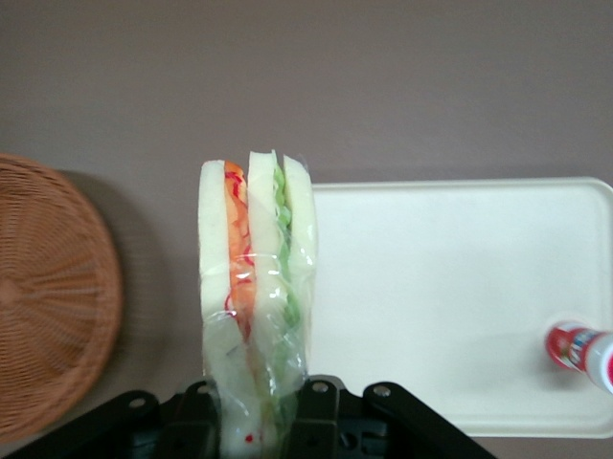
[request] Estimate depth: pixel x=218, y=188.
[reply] Roughly 158 millimetres
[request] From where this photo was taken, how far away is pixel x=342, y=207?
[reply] Roughly 405 millimetres
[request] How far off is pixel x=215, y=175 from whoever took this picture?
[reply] Roughly 163 millimetres
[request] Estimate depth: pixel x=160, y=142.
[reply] Roughly 422 millimetres
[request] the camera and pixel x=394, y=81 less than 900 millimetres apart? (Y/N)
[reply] Y
